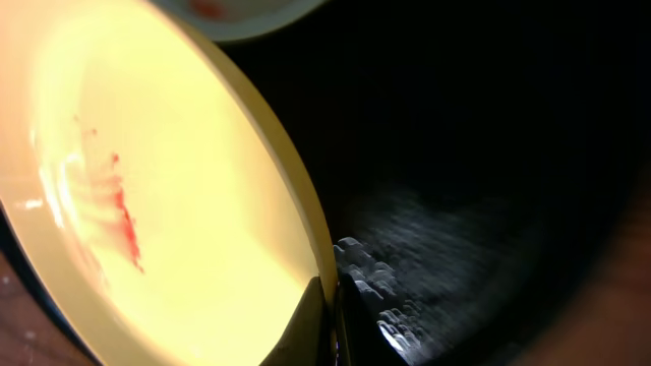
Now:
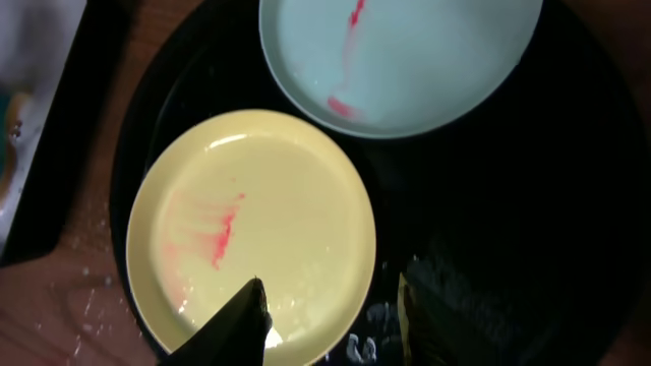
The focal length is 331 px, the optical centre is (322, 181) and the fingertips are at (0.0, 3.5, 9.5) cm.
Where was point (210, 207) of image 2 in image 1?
[94, 184]
